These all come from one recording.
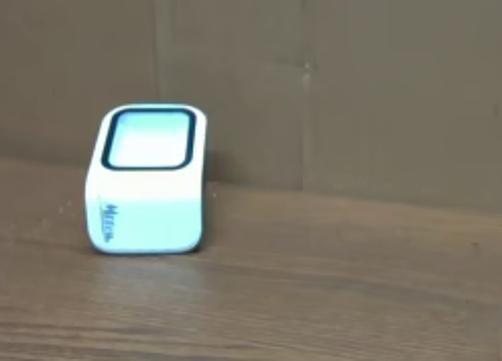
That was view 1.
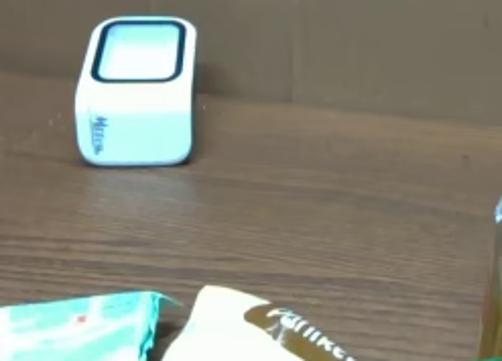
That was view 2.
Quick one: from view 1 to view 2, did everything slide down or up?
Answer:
up
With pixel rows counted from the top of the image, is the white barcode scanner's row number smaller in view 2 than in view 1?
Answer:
yes
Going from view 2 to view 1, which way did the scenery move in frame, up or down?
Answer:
down
